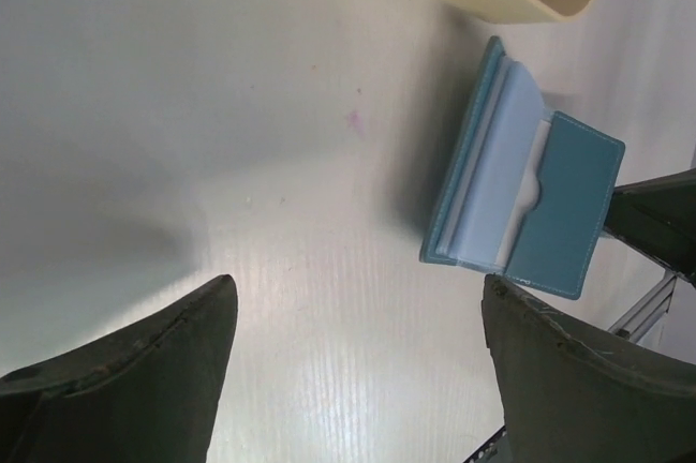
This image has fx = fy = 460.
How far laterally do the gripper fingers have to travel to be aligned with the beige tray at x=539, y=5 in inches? right: 2.8
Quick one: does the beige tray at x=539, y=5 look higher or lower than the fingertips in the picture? Higher
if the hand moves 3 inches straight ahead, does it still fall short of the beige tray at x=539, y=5 Yes
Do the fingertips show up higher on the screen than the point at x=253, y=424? Yes
